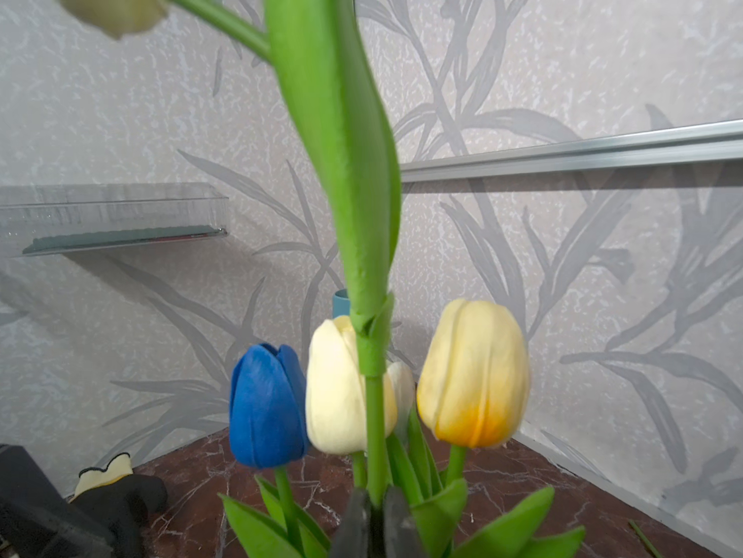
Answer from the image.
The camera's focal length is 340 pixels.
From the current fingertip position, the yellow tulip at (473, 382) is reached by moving 29 millimetres to the right, 24 millimetres up and 19 millimetres forward.
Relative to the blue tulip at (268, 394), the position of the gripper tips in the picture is lower.
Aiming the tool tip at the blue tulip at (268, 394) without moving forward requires 39 millimetres to the left and 5 millimetres up.
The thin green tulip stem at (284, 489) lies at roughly 145 millimetres from the camera.
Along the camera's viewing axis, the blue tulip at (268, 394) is 124 millimetres out.
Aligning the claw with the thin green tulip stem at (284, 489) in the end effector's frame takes 39 millimetres to the left and 42 millimetres down.
